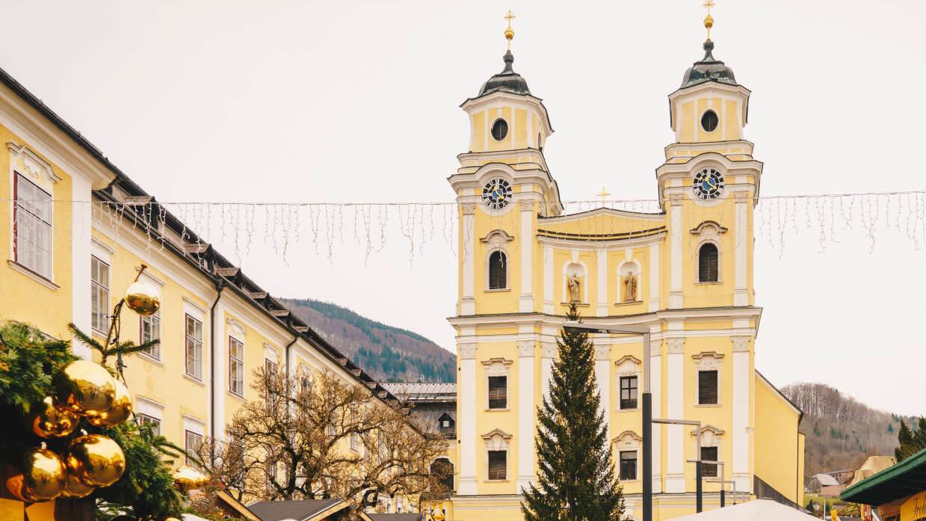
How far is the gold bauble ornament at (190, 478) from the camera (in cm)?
466.0
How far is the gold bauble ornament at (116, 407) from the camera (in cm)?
377.9
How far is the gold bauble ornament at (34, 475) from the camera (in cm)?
354.3
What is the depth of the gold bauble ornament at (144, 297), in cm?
462.1
